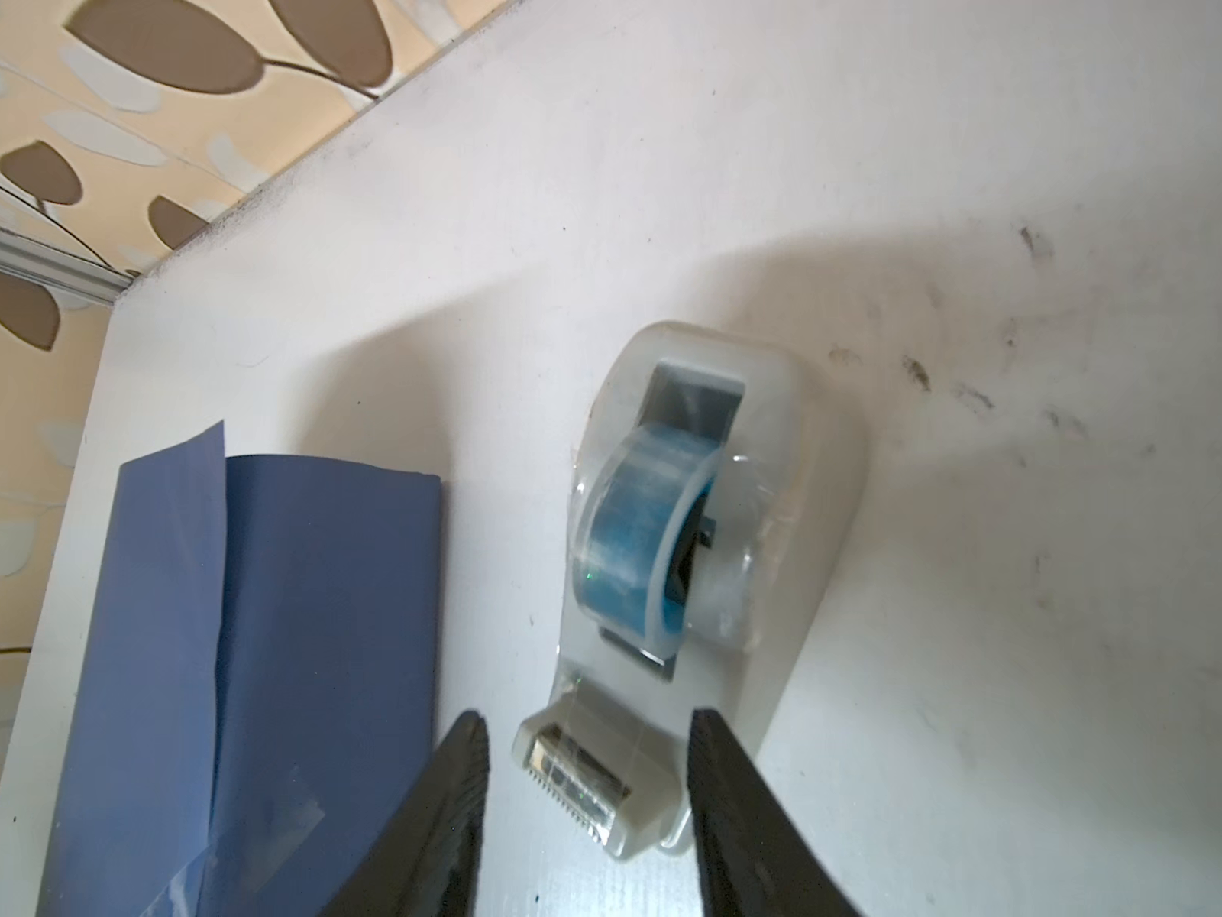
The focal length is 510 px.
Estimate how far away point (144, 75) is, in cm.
36.6
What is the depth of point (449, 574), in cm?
21.4
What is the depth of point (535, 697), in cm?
18.0
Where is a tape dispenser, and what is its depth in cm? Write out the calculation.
Position in the image: (720, 460)
Opposite edges: (585, 826), (766, 344)
Apparent size = √((766 - 585)² + (826 - 344)²) = 515 px
Actual size ≈ 10.6 cm
Distance from the camera = focal length · actual size / apparent size = 510 · 10.6 / 515 = 10.5 cm
